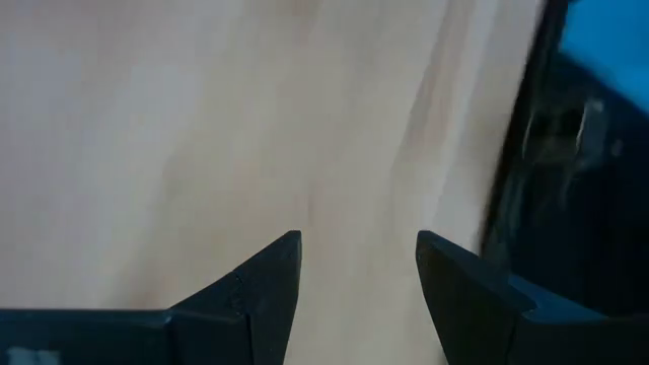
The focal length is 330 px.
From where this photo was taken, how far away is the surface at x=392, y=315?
about 24.0 centimeters
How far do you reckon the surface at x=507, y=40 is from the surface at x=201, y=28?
about 26.0 centimeters
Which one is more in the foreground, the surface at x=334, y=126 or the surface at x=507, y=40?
the surface at x=334, y=126
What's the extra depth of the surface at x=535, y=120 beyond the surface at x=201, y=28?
about 6.1 centimeters
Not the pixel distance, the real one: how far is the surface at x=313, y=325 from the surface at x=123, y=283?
about 12.0 centimeters
